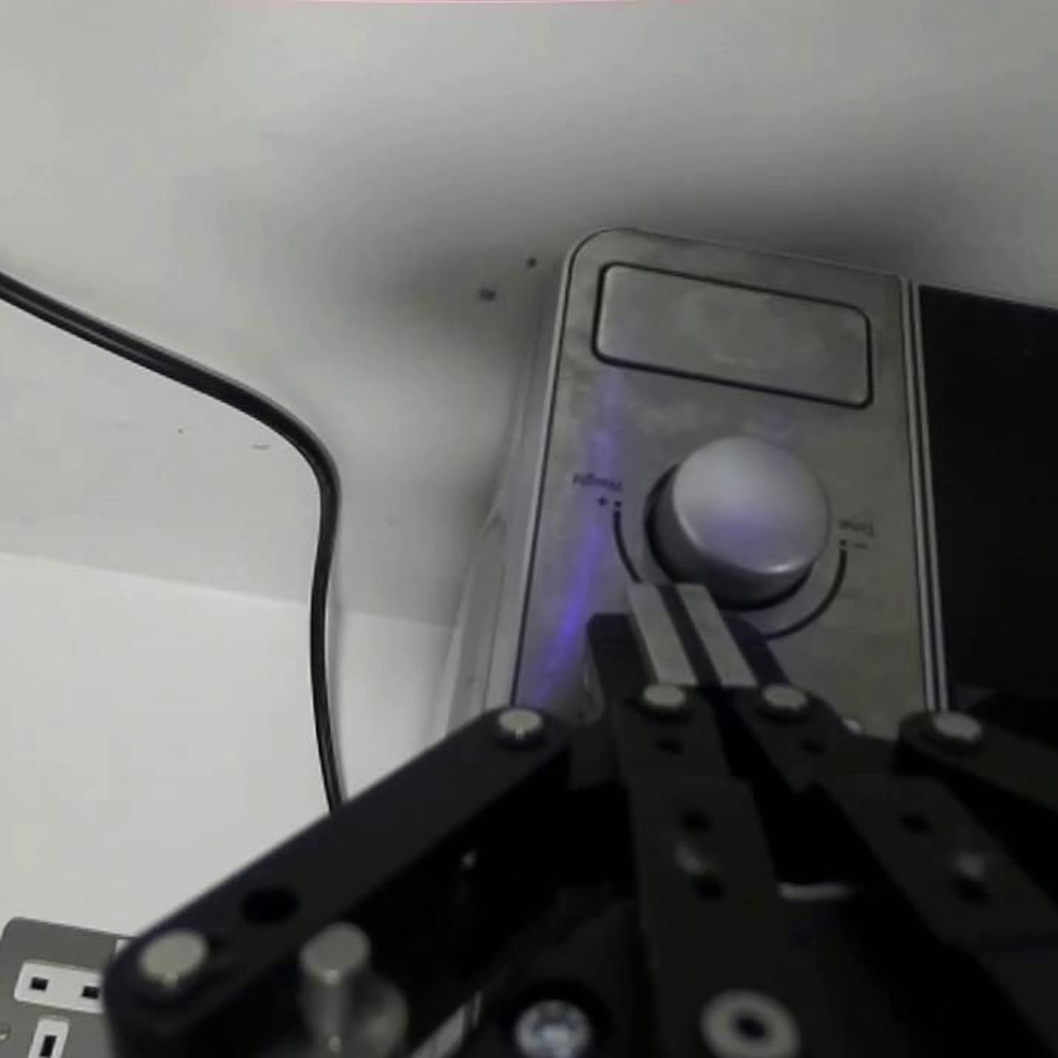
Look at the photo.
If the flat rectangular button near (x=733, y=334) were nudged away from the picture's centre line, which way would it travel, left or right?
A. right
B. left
A. right
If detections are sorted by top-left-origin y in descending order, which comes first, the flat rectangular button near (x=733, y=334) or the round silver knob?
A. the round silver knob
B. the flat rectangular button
A. the round silver knob
